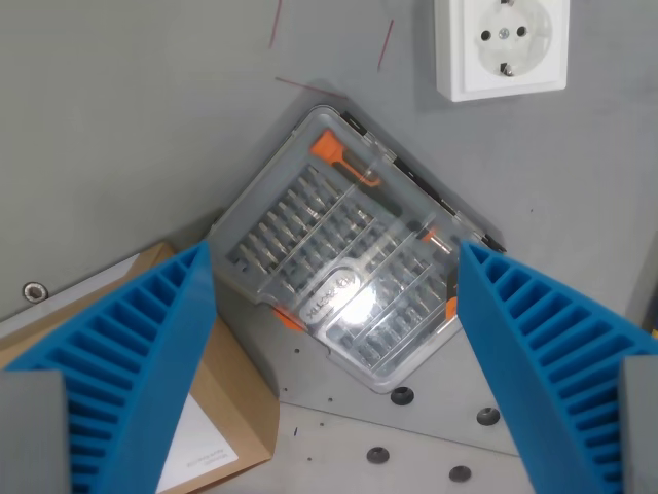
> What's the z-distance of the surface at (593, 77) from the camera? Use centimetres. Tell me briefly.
The depth is 37.9 centimetres.
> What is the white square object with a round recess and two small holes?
A power socket
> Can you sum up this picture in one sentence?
A clear plastic case of screwdriver bits lies on a grey surface between two blue gripper fingers, with a cardboard box at the lower left and a white power socket at the top right.
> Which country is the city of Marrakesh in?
Morocco
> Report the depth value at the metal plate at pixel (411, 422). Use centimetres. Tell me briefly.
Maybe 48.9 centimetres.
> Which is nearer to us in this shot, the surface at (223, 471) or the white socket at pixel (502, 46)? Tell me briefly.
The white socket at pixel (502, 46) is nearer.
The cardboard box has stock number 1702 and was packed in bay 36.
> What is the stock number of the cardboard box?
1702
